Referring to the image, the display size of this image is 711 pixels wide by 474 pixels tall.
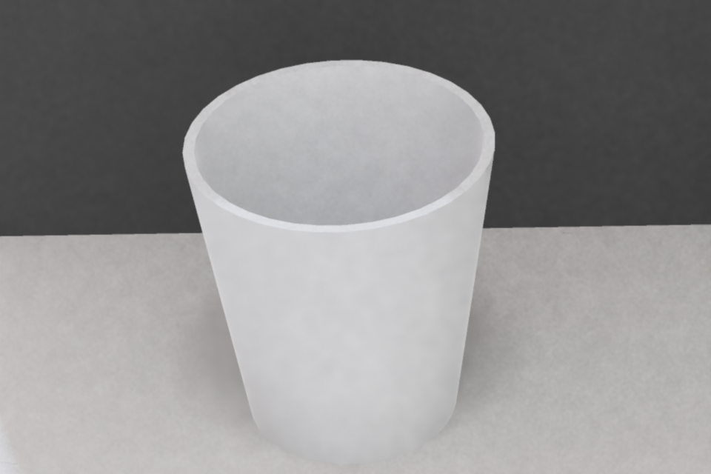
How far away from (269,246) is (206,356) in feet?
0.335

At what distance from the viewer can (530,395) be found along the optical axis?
845mm

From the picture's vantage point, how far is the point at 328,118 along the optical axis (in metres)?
0.835

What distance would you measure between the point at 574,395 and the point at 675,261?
0.072 m

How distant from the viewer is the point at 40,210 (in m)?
0.915

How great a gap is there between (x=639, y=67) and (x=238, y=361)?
152 millimetres

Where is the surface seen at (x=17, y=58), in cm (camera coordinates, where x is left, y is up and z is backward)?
(10.0, 5.3, -88.4)

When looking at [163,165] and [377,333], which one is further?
[163,165]

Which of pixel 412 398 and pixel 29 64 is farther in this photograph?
pixel 29 64

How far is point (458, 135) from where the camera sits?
0.818 m

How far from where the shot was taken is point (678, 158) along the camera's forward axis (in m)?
0.896

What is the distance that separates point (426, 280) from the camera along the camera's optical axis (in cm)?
78.5

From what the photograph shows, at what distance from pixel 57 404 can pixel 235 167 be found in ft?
0.290

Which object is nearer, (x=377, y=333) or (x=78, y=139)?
(x=377, y=333)

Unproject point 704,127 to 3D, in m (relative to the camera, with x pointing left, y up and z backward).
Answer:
(-0.104, 0.033, -0.889)

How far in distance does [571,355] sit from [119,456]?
13.4 cm

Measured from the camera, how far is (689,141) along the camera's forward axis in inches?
35.12

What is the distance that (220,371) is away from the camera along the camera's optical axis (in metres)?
0.860

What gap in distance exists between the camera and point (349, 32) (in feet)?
2.869

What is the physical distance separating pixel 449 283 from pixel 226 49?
0.414ft

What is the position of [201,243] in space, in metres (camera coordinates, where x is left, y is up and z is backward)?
(0.047, -0.002, -0.913)
